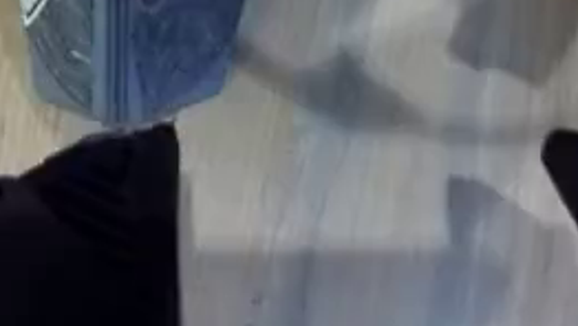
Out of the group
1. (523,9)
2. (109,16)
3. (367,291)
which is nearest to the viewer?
(109,16)

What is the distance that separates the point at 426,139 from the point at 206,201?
0.089 metres

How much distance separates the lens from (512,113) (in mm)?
329

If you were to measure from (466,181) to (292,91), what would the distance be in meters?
0.075

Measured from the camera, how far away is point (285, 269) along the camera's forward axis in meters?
0.309

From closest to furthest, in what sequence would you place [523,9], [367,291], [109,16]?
[109,16], [367,291], [523,9]

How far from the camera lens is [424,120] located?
1.069ft

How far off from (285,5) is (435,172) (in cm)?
8.9

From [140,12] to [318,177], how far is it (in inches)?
4.13

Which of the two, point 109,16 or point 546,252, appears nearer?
point 109,16

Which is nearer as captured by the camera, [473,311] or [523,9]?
[473,311]

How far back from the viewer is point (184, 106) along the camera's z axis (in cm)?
31.3

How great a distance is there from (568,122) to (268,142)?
11.7 centimetres

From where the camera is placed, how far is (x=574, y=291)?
31.7 cm

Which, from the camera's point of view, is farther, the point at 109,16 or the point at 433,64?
the point at 433,64

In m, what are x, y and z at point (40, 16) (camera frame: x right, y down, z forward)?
(-0.089, -0.052, 0.277)

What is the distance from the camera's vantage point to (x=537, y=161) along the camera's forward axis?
326 millimetres

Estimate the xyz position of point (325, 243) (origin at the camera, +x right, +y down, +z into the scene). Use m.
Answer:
(0.013, 0.030, 0.313)

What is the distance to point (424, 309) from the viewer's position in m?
0.311

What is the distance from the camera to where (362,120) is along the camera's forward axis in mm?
324

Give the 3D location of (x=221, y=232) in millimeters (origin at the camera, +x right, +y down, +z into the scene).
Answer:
(-26, 26, 310)

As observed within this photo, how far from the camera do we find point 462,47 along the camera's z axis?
33.3 centimetres
